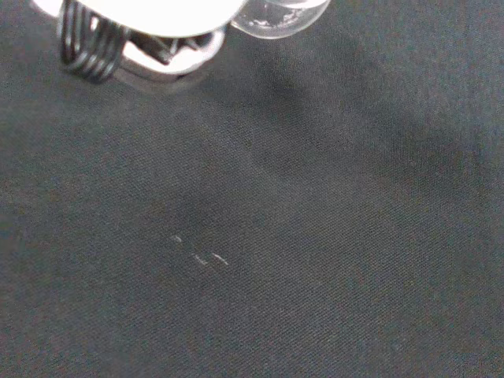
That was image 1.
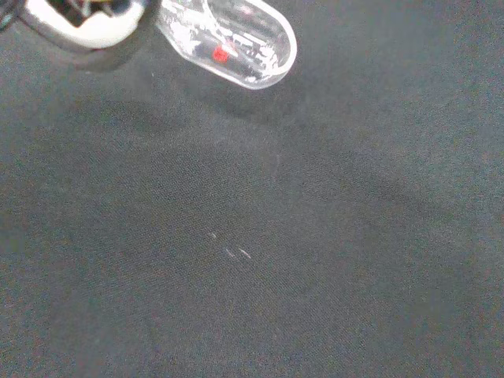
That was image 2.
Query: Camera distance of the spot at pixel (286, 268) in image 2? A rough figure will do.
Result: 191 mm.
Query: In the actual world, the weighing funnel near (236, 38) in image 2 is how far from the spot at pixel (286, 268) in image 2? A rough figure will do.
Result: 108 mm.
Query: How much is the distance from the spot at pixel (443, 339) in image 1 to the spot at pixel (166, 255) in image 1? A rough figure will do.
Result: 98 mm.
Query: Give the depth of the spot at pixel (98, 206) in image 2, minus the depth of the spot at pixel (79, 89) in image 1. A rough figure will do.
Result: 26 mm.
